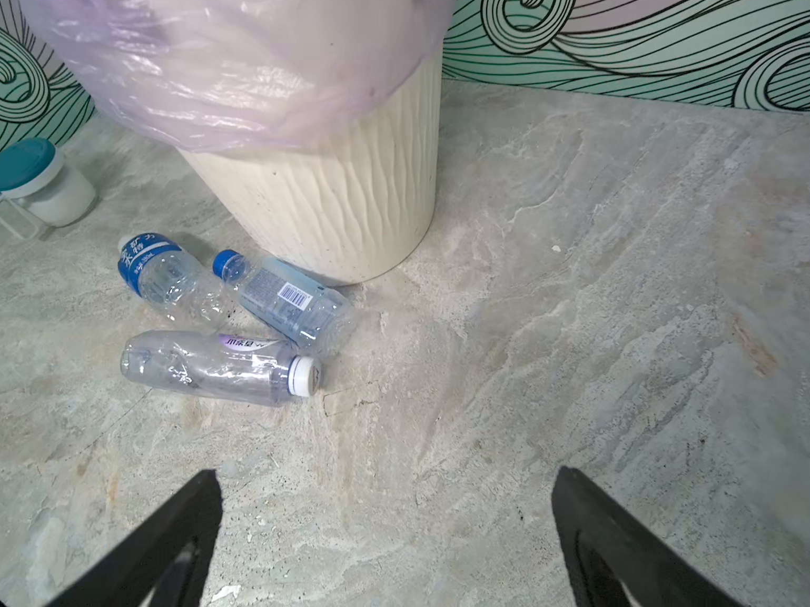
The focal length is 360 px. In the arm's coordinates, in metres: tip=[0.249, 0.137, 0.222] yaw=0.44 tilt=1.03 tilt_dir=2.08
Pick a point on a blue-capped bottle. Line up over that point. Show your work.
Blue-capped bottle: pixel (302, 307)
Spot straight below the gripper: (417, 510)
Offset right in the image ≈ -0.090 m
Offset up in the image ≈ 0.145 m
Image right, in the arm's axes = (cos(yaw), sin(yaw)) = (cos(0.44), sin(0.44)) = (0.905, 0.426)
Image up, in the arm's axes = (-sin(yaw), cos(yaw)) = (-0.426, 0.905)
Move = offset right × image right + offset up × image up = -0.090 × (0.905, 0.426) + 0.145 × (-0.426, 0.905) = (-0.143, 0.093) m
New position = tip + move = (0.249, 0.137) + (-0.143, 0.093) = (0.106, 0.230) m
Distance to move = √((-0.143)² + 0.093²) = 0.171 m
Lined up to begin with (within 0.02 m)? 0.171 ≥ 0.02, so no
